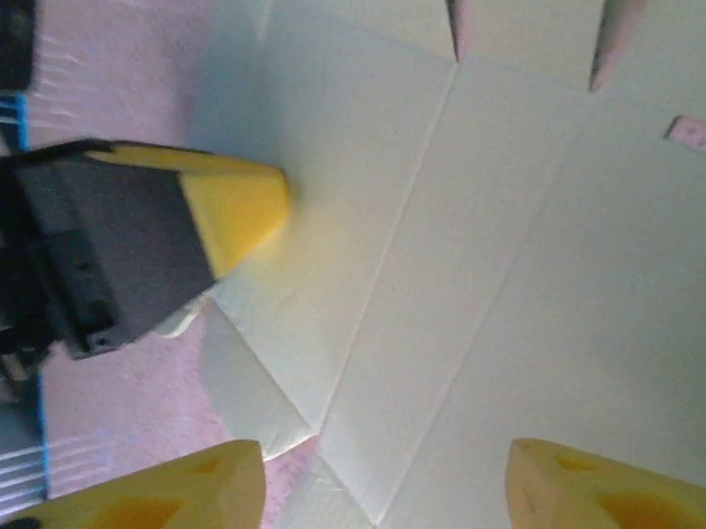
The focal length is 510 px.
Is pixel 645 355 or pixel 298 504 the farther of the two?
pixel 298 504

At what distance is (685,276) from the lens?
0.319 ft

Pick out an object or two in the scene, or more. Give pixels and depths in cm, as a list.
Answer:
- creased paper box [506, 258]: 12.8 cm

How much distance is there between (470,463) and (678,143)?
9.6 centimetres

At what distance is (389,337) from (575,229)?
70 millimetres

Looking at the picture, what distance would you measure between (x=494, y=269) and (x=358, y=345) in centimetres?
6.1

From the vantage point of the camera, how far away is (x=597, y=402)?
0.112 meters

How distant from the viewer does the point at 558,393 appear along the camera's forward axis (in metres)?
0.119

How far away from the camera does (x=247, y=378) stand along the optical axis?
23.5 centimetres

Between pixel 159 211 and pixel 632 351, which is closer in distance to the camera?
pixel 632 351

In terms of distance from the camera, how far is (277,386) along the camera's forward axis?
0.215 meters

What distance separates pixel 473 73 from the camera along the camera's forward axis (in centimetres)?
13.3

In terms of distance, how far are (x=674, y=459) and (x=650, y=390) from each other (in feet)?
0.047

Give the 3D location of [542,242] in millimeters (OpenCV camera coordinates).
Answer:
(46, -5, 121)

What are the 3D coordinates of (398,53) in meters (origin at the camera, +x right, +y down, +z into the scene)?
(0.014, -0.063, 0.154)

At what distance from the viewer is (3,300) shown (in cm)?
14.3

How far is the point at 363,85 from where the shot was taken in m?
0.166

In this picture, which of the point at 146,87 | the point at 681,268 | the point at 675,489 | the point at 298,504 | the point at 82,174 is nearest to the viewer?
the point at 675,489
